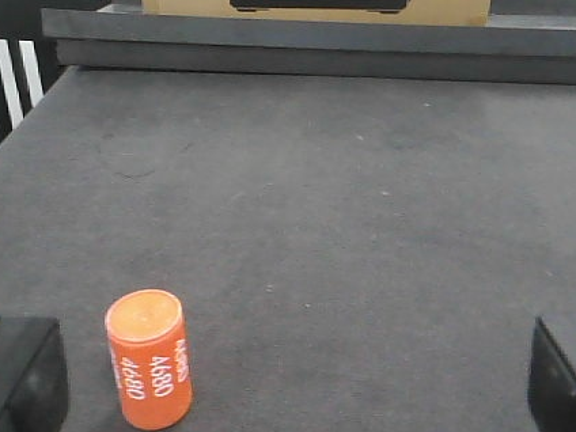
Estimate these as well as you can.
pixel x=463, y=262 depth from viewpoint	59 centimetres
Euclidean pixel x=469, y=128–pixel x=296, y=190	25 centimetres
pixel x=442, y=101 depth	84 centimetres
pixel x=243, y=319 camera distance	52 centimetres
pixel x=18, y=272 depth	57 centimetres
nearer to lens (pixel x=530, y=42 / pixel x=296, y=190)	pixel x=296, y=190
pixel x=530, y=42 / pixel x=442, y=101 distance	14 centimetres
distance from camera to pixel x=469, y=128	79 centimetres
